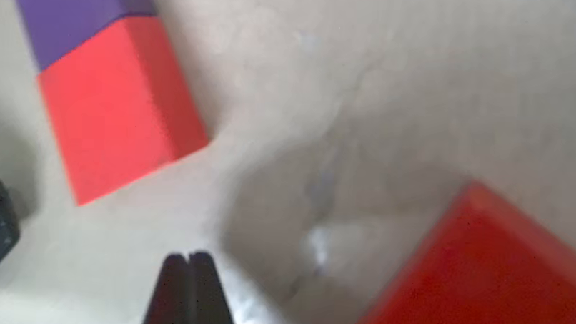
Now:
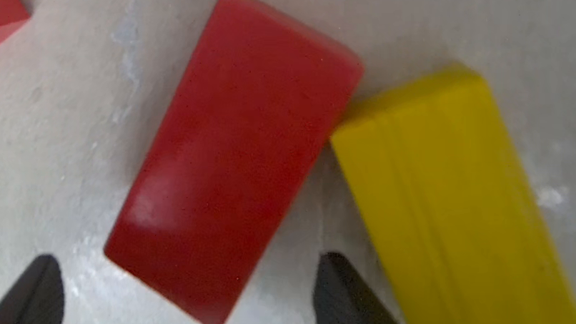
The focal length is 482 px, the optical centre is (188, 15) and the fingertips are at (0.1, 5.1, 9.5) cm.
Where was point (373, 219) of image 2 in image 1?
out of view
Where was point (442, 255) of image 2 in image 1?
out of view
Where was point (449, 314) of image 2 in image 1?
out of view
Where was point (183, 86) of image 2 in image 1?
[401, 300]
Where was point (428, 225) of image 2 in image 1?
out of view
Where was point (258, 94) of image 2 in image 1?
out of view
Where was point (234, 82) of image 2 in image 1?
[478, 323]
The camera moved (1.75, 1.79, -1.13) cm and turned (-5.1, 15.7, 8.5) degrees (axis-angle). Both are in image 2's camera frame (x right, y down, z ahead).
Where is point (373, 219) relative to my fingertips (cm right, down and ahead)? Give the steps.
Match in image 1: out of view, so can't triangulate
Estimated depth ≈ 9.2 cm
Right of the camera ≈ 3.5 cm
Down from the camera ≈ 3.6 cm
From the fingertips = (right, down, depth) - fingertips = (3.5, 3.6, 9.2) - (0.1, 5.1, 9.5) = (3.4, -1.5, -0.3) cm
Would the fingertips close on that exact spot? maybe
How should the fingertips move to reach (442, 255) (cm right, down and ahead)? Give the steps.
Match in image 1: out of view, so can't triangulate
Estimated depth ≈ 9.0 cm
Right of the camera ≈ 4.7 cm
Down from the camera ≈ 4.2 cm
From the fingertips = (right, down, depth) - fingertips = (4.7, 4.2, 9.0) - (0.1, 5.1, 9.5) = (4.6, -0.9, -0.5) cm
Would the fingertips close on that exact spot? maybe
